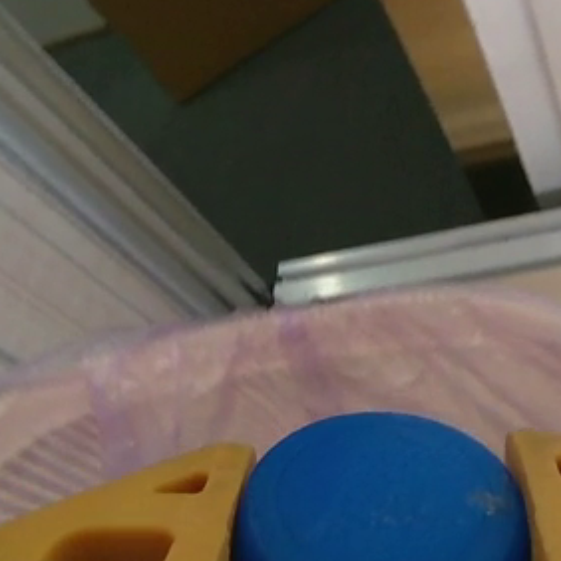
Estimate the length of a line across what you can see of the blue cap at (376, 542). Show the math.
True span ~ 2.7 cm
Edge pixels: (235, 542), (528, 542)
Apparent span = 528 - 235 = 293 px
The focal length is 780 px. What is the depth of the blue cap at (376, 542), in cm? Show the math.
Distance from the camera = focal length * true span / apparent span = 780 * 2.7 / 293 = 7.2 cm
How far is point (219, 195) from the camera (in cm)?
177.2
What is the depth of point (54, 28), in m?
2.336
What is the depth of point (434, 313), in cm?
19.2
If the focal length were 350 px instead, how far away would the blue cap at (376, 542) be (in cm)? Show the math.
Distance from the camera = focal length * true span / apparent span = 350 * 2.7 / 293 = 3.2 cm
